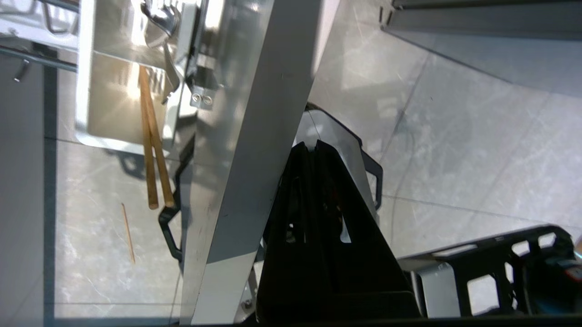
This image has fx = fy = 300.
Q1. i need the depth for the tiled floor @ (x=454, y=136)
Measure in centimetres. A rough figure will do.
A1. 109 cm.

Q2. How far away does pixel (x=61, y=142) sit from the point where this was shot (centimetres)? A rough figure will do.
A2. 73 cm.

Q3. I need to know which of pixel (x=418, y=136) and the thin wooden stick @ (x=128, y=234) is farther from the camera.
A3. Pixel (x=418, y=136).

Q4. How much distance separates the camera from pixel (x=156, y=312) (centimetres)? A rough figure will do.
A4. 105 cm.

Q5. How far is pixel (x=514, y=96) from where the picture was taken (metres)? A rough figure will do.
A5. 1.06 m.

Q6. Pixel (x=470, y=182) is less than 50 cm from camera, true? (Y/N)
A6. N.

